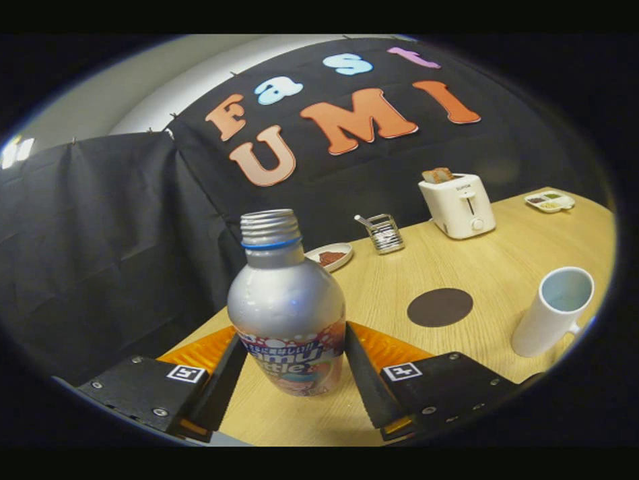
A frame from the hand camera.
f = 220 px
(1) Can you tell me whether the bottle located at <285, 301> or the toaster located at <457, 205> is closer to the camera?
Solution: the bottle
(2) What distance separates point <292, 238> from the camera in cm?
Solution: around 10.1 cm
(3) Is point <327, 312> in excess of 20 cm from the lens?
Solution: no
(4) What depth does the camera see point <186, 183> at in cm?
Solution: around 114.2 cm
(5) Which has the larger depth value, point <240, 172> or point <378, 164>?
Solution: point <240, 172>
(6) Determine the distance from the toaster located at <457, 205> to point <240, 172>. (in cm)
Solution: around 104.6 cm
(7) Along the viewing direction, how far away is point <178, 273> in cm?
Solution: around 99.6 cm
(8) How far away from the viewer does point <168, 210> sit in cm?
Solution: around 102.3 cm
